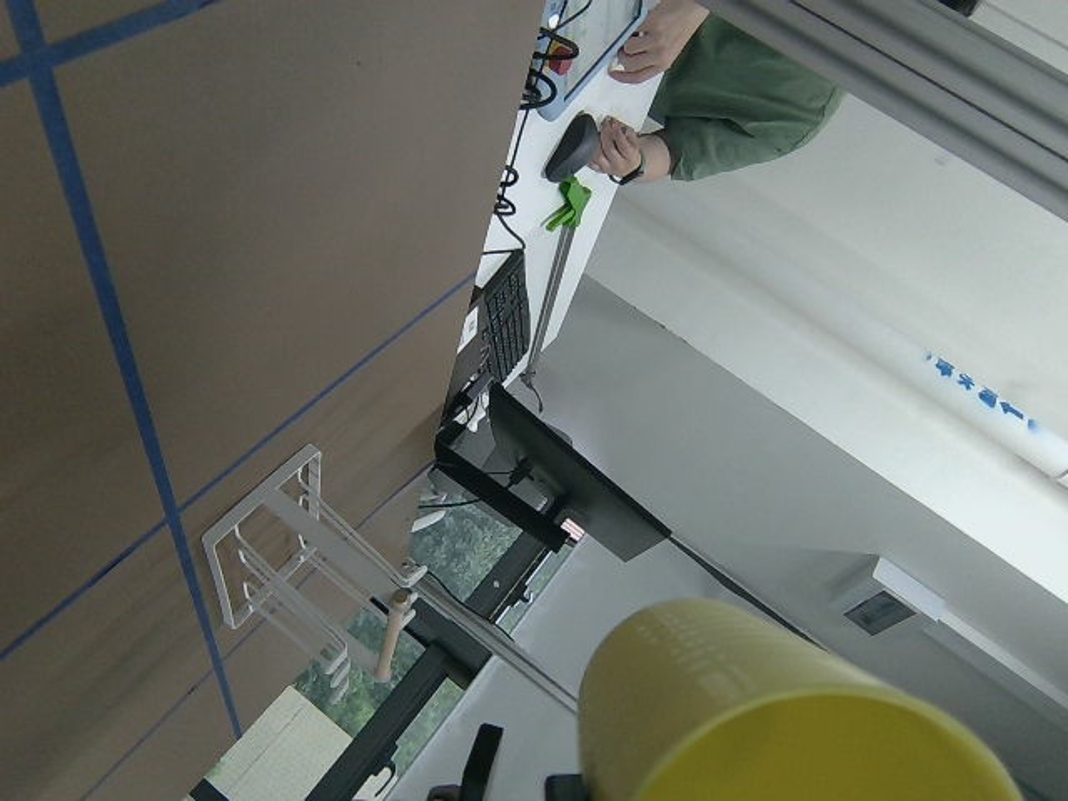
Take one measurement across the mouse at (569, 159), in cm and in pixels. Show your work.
Real size ≈ 10.2 cm
Endpoints: (556, 182), (593, 118)
Size in the image = sqrt((593 - 556)^2 + (182 - 118)^2) = 74 px
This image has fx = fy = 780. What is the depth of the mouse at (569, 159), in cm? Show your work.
Distance = focal length * real size / size in the image = 780 * 10.2 / 74 = 107.5 cm
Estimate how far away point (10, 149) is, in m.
0.31
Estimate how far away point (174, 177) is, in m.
0.39
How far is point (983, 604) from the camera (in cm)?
238.3
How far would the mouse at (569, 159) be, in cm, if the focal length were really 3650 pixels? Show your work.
Distance = focal length * real size / size in the image = 3650 * 10.2 / 74 = 503.1 cm
